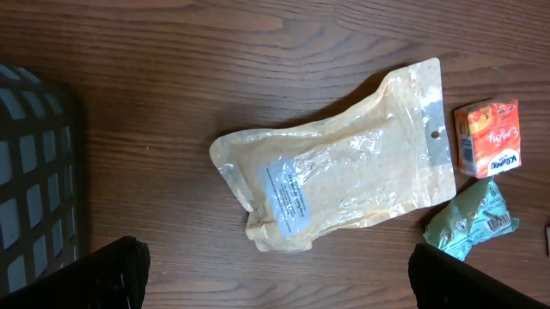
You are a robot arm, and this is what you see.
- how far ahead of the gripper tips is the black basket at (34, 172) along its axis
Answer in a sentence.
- Only counting the approach direction, the black basket at (34, 172) is forward of the fingertip plane by 8.4 cm.
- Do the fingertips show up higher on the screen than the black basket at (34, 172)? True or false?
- False.
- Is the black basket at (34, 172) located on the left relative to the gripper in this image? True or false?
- True.
